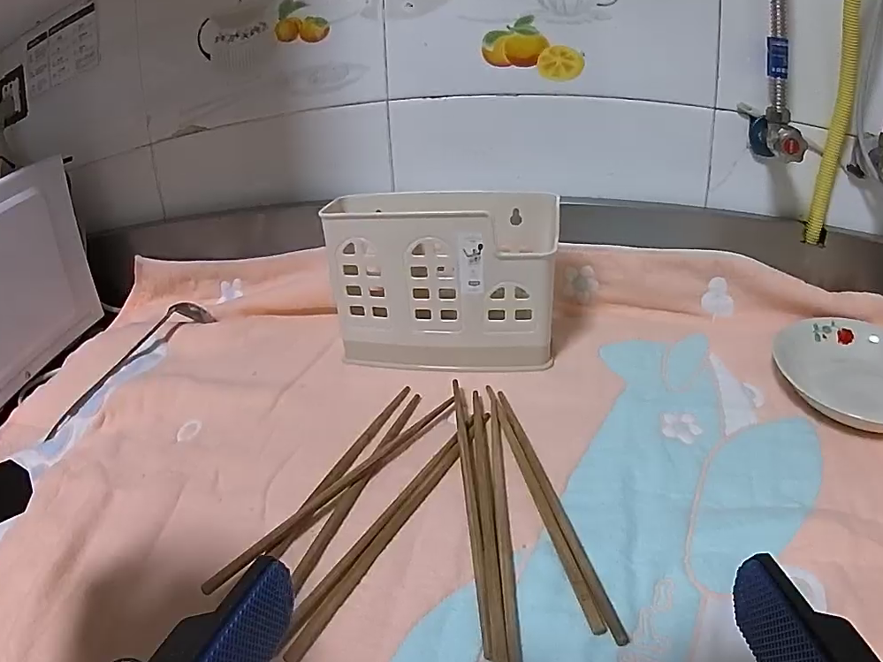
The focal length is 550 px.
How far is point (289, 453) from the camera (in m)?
0.382
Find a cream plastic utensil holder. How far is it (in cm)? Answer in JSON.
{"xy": [438, 278], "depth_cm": 42.5}
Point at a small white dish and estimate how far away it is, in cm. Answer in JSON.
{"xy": [871, 378], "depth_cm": 43.7}
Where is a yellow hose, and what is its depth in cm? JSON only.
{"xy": [846, 115], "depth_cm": 40.4}
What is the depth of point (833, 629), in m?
0.075
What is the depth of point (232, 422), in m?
0.411
